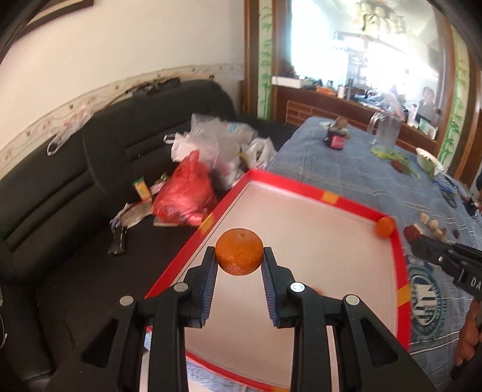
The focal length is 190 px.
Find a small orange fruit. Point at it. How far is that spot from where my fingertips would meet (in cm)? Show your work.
Where the fingertips would meet: pixel (239, 252), depth: about 13.1 cm
Small orange fruit: pixel (238, 249), depth: about 10.5 cm
Forward = object depth - fingertip depth = 10.5 - 13.1 = -2.6 cm
Right of the fingertips: about 0.0 cm
Down from the fingertips: about -0.8 cm
Distance = sqrt(forward^2 + right^2 + down^2) = sqrt((-2.6)^2 + 0.0^2 + (-0.8)^2) = 2.7 cm
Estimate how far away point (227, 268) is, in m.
0.104
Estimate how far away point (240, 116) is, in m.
1.346
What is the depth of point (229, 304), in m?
0.155
